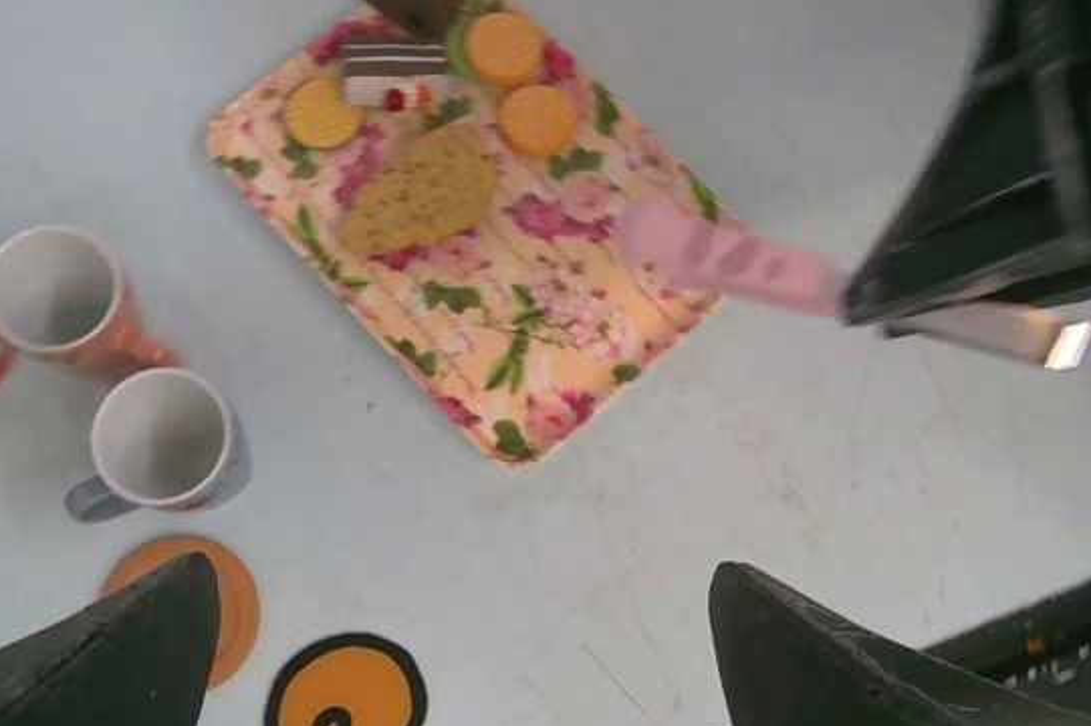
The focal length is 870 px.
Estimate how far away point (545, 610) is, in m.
0.49
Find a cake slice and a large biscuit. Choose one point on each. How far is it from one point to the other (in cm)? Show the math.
Cake slice: pixel (392, 75), depth ≈ 52.2 cm
Large biscuit: pixel (420, 188), depth ≈ 51.4 cm
Offset in the image plane ≈ 7.4 cm
Depth offset = 52.2 - 51.4 = 0.8 cm
Distance = sqrt(offset in the image plane^2 + depth offset^2) = sqrt(7.4^2 + 0.8^2) = 7.4 cm
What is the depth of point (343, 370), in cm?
52.1
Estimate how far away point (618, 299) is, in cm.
52.7
